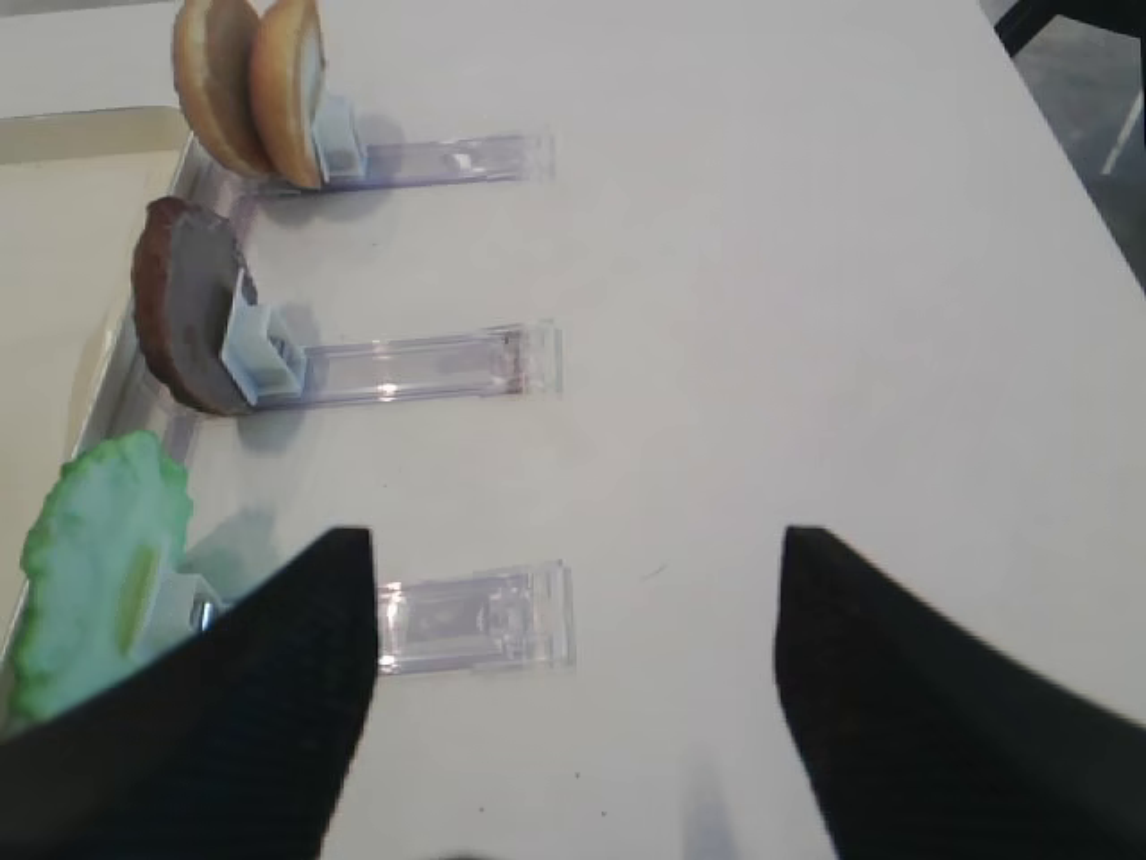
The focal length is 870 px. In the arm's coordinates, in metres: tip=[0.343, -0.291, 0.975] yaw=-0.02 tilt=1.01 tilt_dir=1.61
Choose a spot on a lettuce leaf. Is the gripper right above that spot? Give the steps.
Lettuce leaf: at (99, 558)
Where the gripper would land: (625, 845)
Gap right in the image ≈ -0.160 m
Gap up in the image ≈ 0.071 m
Image right, in the arm's axes = (cos(yaw), sin(yaw)) = (cos(-0.02), sin(-0.02)) = (1.000, -0.020)
Image up, in the arm's axes = (-sin(yaw), cos(yaw)) = (0.020, 1.000)
Move = gap right * image right + gap up * image up = -0.160 * (1.000, -0.020) + 0.071 * (0.020, 1.000) = (-0.159, 0.074) m
New position = tip + move = (0.343, -0.291) + (-0.159, 0.074) = (0.184, -0.217) m
Length of the move = sqrt((-0.159)^2 + 0.074^2) = 0.175 m
Lined up (within 0.02 m)? 0.175 >= 0.02, so no
